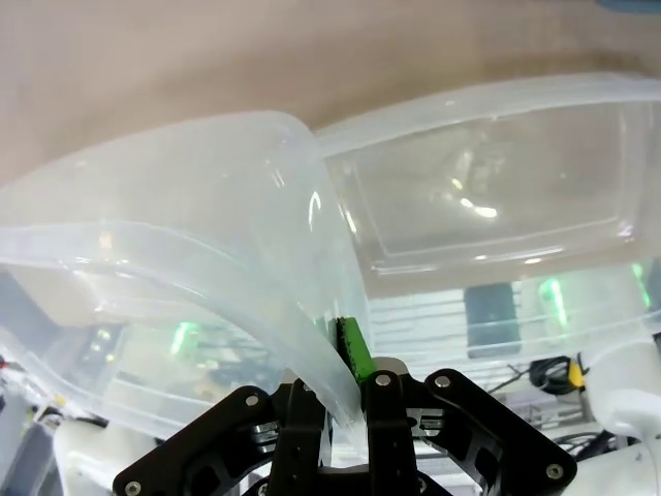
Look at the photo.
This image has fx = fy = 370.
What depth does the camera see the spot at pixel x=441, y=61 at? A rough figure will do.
approx. 0.23 m

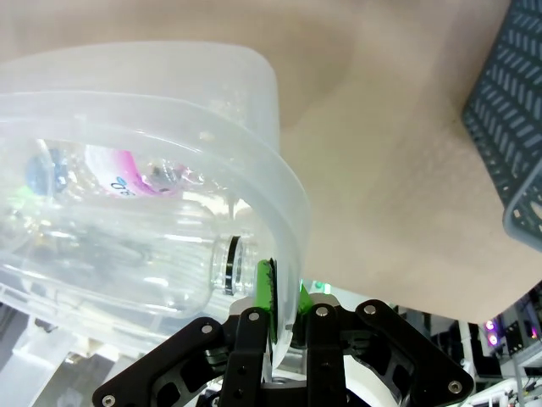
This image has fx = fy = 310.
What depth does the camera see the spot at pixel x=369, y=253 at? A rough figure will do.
approx. 0.36 m

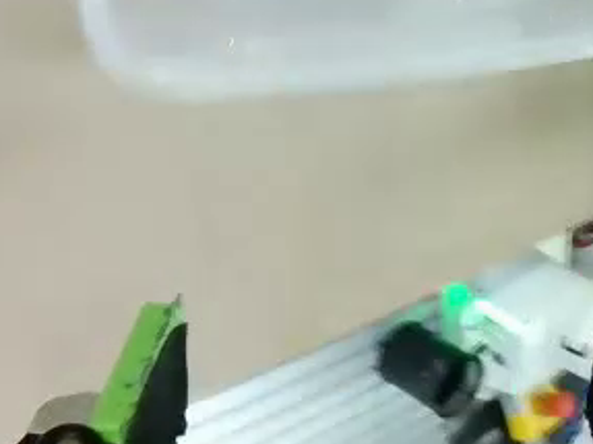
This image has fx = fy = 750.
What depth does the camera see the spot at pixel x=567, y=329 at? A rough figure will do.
approx. 0.82 m

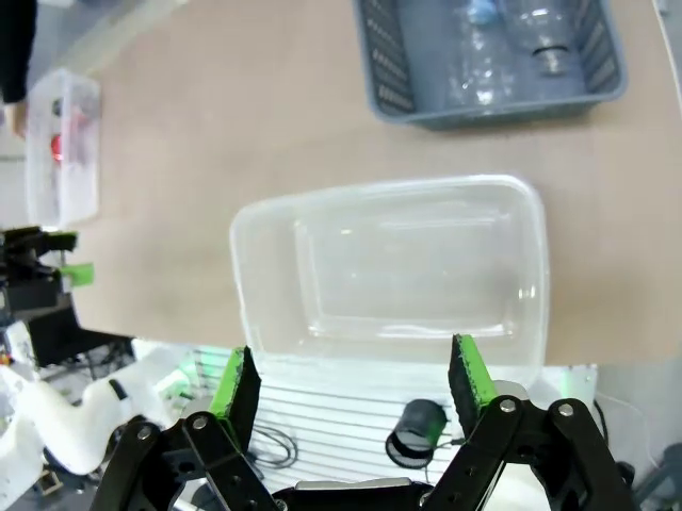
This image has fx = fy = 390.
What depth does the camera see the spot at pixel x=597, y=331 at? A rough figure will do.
approx. 0.37 m

